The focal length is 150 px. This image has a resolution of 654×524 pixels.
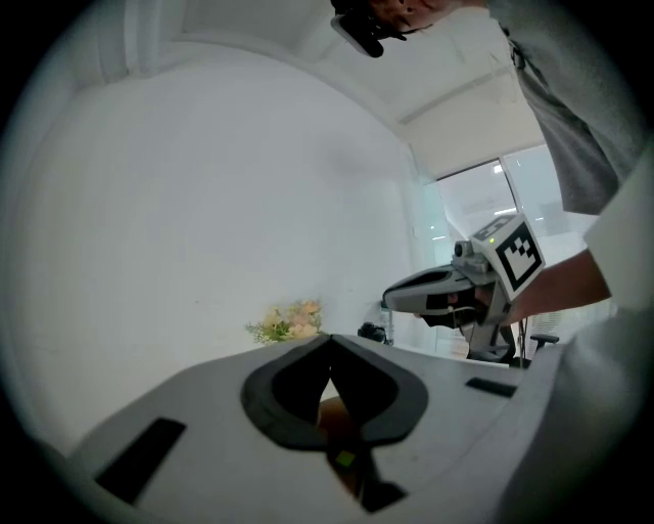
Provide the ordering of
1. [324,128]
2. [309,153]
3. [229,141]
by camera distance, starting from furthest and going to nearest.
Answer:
1. [324,128]
2. [309,153]
3. [229,141]

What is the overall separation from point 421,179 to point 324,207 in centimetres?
141.0

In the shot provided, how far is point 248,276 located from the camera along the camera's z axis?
427 millimetres

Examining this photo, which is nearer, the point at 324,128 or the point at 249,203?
the point at 249,203

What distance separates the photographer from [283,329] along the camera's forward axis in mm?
336

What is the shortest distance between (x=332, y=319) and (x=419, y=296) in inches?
18.84

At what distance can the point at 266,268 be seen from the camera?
18.09 inches

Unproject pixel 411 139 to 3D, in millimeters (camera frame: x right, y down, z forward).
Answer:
(1120, -1628, 1606)

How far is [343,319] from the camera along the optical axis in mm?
608

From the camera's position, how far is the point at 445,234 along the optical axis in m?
1.60

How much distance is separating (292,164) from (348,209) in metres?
0.32

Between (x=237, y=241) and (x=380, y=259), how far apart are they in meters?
0.66

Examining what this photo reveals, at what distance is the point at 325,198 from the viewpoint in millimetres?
624

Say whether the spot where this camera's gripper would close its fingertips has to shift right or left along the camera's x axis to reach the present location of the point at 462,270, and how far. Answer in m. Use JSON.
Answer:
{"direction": "right", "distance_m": 0.151}

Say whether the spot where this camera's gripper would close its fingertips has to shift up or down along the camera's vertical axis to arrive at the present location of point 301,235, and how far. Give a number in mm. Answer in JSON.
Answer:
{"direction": "up", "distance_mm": 142}

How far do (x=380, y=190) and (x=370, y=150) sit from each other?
0.31 metres

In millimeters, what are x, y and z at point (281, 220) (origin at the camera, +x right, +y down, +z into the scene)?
(-159, -137, 506)

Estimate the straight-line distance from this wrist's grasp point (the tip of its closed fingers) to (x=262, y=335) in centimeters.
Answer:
27.9

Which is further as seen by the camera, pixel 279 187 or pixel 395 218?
pixel 395 218

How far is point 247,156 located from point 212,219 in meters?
0.27

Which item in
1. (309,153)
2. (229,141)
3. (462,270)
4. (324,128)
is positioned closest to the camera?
(462,270)

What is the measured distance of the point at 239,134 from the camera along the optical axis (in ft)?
1.43

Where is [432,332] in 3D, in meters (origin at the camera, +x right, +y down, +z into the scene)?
(0.945, 0.645, 1.161)

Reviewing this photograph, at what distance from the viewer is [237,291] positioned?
40.4 cm

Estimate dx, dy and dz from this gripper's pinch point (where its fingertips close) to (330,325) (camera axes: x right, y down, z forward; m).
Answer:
(0.002, 0.199, 0.459)

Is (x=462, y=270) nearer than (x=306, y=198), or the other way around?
(x=462, y=270)

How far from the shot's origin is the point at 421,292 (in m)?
0.15
